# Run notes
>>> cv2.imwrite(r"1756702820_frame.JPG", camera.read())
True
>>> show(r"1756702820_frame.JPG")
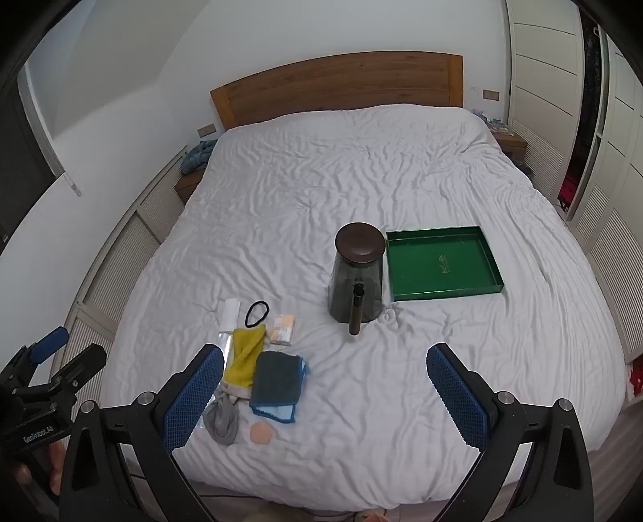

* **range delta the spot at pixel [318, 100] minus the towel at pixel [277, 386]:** 947 mm
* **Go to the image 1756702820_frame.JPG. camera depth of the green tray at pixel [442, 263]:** 607 mm
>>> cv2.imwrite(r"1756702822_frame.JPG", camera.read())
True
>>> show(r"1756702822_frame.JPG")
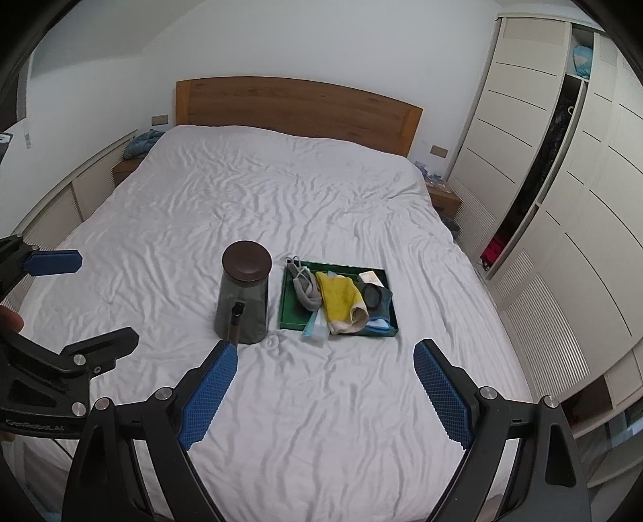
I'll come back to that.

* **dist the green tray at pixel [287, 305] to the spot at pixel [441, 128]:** 1780 mm
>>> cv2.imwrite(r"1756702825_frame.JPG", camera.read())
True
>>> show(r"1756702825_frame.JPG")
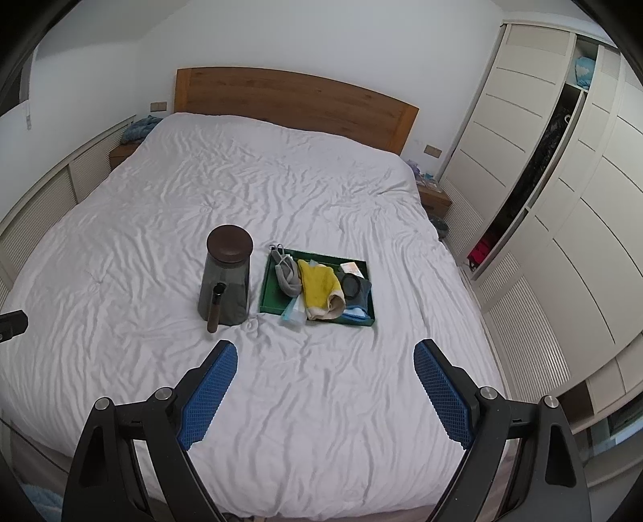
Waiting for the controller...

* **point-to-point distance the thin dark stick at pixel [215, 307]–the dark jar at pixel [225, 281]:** 54 mm
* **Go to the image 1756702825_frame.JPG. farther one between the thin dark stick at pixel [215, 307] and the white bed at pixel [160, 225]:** The white bed
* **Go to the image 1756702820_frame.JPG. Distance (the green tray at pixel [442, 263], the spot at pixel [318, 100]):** 1435 mm
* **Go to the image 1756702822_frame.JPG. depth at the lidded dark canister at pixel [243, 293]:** 422 mm
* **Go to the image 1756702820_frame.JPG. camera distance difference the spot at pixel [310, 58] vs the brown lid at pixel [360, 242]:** 760 mm
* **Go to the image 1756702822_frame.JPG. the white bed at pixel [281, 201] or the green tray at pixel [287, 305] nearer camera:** The green tray
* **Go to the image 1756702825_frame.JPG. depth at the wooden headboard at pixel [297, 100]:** 1423 mm
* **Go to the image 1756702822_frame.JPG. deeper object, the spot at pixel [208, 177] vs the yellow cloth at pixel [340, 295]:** The spot at pixel [208, 177]
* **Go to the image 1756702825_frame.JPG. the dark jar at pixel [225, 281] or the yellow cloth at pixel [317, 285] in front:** The dark jar
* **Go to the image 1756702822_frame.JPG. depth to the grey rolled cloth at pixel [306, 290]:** 609 mm
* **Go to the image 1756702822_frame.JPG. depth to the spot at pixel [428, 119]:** 1508 mm
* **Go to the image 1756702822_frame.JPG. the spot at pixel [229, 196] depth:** 917 mm
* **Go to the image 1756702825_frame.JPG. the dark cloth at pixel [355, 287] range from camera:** 662 mm
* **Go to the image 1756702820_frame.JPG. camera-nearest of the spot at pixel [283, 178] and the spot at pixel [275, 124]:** The spot at pixel [283, 178]
